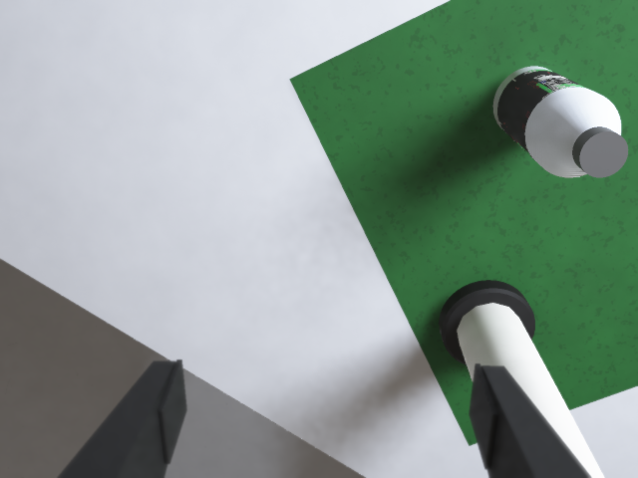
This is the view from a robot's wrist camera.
Checking: how far is the point at (77, 135) from the bottle located at (560, 123)? Write numbers in words.
three hundred ninety-six millimetres
Checking: how far is the point at (387, 107) from the point at (515, 225)? Write numbers in words.
one hundred sixty-five millimetres
Checking: how far is the point at (219, 432) from the point at (596, 145)? Write numbers in words.
one thousand two hundred forty-four millimetres
